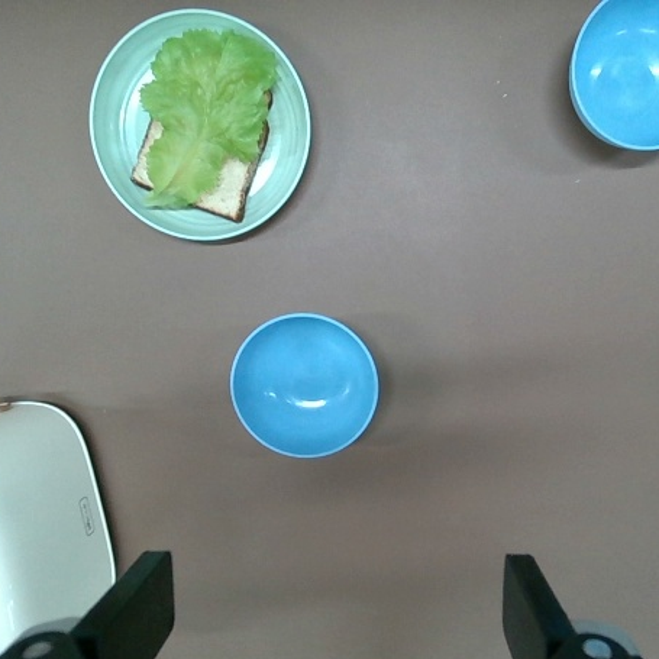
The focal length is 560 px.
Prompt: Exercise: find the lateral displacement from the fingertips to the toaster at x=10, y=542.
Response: left: 27.8 centimetres

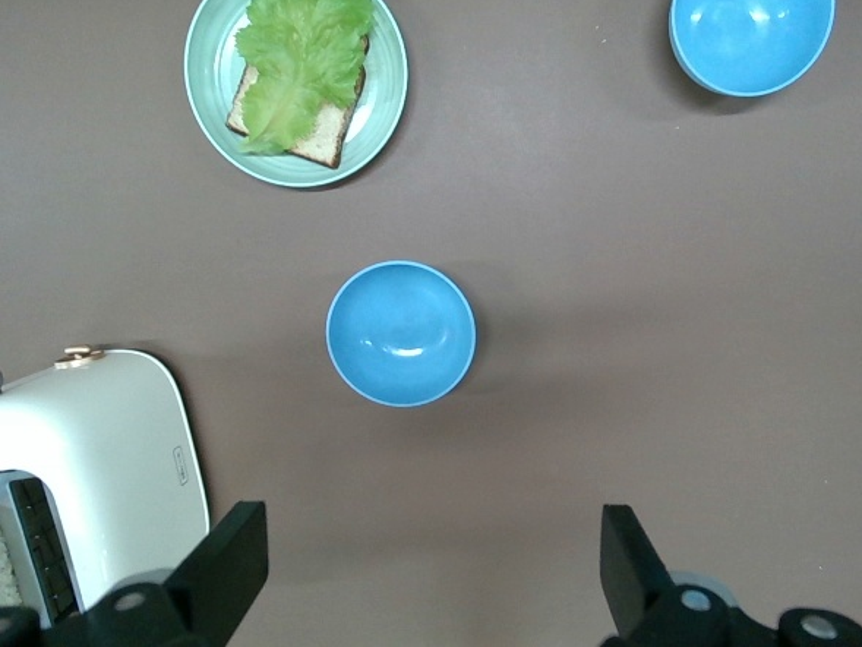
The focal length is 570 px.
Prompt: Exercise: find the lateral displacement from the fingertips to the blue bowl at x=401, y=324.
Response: left: 5.9 centimetres

